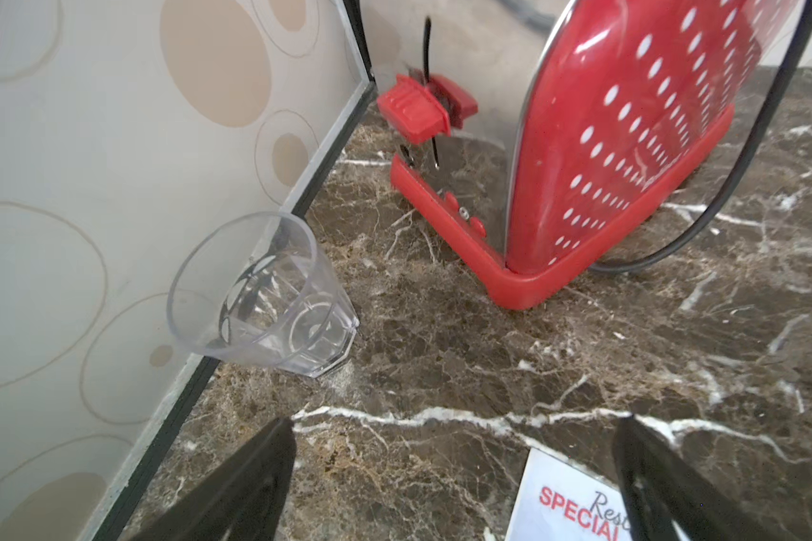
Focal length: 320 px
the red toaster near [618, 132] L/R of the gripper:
right
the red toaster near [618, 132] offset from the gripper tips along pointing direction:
9 centimetres
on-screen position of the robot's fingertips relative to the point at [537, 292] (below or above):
below
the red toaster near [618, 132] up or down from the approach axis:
up
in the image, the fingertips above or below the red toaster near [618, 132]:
below
